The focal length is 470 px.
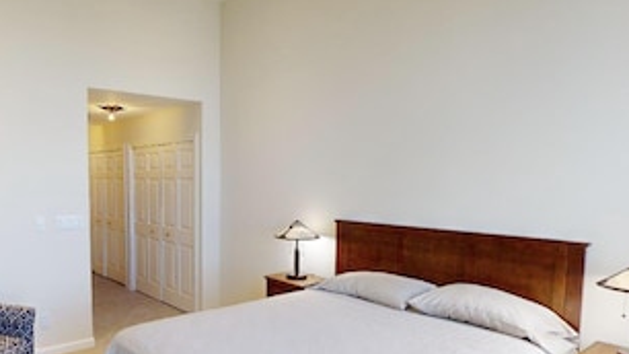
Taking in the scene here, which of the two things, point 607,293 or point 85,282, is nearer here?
point 607,293

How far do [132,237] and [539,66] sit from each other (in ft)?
15.7

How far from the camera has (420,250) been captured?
3488mm

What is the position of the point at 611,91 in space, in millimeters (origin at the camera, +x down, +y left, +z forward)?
(-402, -1395, 2891)

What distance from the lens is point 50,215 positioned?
3.54 metres

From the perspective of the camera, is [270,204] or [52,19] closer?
[52,19]

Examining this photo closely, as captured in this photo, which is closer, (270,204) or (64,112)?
(64,112)

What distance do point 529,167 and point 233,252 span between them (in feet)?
9.13

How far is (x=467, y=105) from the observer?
3354 mm

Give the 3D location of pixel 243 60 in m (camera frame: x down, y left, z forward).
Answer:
(-1.13, 0.76, 4.72)

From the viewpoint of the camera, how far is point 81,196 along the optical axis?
3717 mm

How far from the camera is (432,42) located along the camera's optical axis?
3.52m

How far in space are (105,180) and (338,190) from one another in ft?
13.1

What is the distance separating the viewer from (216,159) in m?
4.94

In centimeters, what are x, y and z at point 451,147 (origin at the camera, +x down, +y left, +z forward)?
(-17, -80, 341)

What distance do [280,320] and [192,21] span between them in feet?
10.7

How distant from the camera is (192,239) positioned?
4983mm

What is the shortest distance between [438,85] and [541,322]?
5.14 feet

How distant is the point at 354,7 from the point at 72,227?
114 inches

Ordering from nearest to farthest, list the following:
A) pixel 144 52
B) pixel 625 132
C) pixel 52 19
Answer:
pixel 625 132
pixel 52 19
pixel 144 52

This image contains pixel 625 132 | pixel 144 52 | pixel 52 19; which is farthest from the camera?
pixel 144 52

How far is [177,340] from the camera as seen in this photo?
2.21 metres

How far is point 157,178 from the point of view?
17.9 feet
